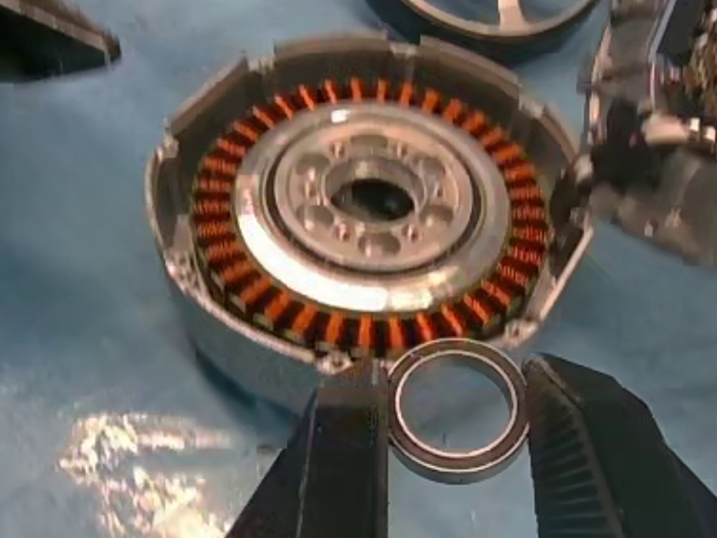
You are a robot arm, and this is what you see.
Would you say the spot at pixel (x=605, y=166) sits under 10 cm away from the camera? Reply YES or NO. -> NO.
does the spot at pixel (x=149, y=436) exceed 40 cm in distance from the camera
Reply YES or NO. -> NO.
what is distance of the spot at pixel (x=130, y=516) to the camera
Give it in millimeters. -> 148
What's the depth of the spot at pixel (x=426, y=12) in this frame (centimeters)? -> 22.0
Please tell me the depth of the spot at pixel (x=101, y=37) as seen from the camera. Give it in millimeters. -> 122
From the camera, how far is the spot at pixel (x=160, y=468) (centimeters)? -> 15.4
